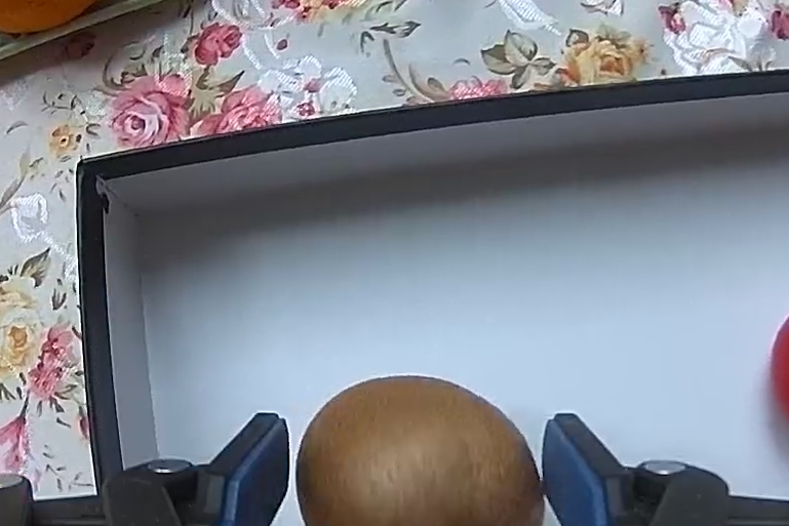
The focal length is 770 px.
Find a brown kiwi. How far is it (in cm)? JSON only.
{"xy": [422, 498], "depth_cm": 11.6}
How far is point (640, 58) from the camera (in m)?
0.242
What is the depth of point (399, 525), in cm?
11.5
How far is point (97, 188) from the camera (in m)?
0.190
